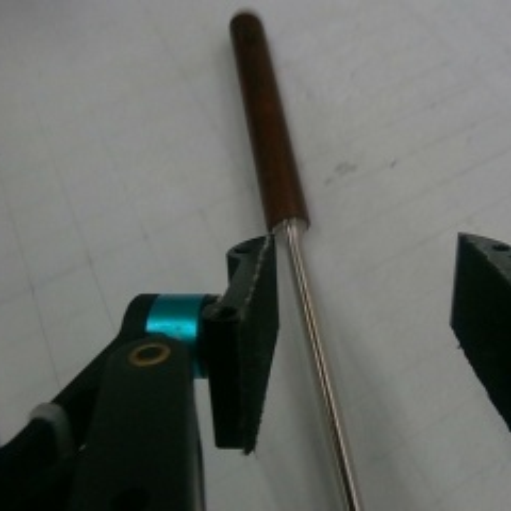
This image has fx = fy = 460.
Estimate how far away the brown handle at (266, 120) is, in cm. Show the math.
Physical size ≈ 1.6 cm
Endpoints: (247, 125), (285, 116)
Size in the image = √((285 − 247)² + (125 − 116)²) = 39 px
Depth = focal length × physical size ÷ size in the image = 460 × 1.6 ÷ 39 = 18.9 cm
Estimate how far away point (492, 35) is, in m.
0.23
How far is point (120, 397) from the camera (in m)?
0.06
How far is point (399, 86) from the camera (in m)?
0.22
